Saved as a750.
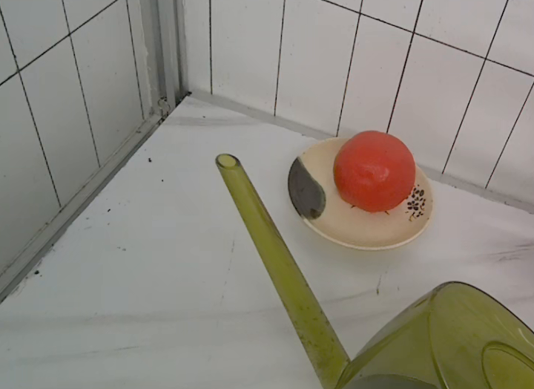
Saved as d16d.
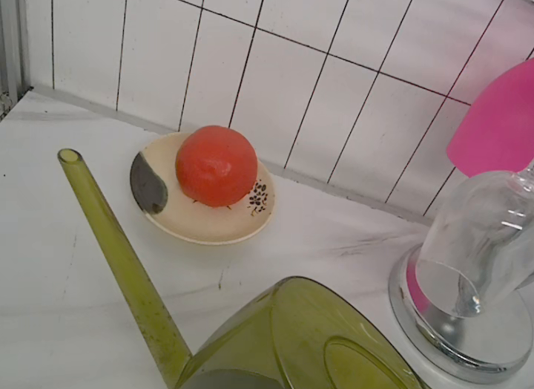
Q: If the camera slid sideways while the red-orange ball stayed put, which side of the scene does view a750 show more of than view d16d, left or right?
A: Left.
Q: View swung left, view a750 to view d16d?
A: No.
